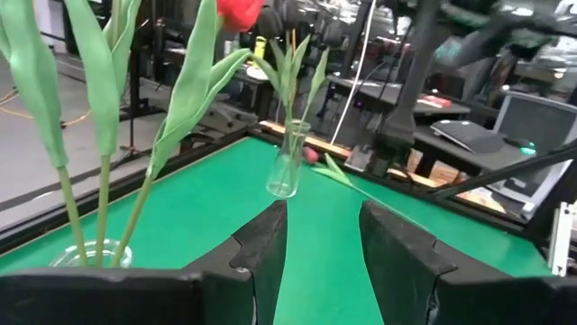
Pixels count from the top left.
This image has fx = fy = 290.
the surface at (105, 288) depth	0.035 m
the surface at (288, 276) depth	0.380 m
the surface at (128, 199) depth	0.443 m
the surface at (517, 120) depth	1.864 m
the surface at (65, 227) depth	0.365 m
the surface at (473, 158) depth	0.931 m
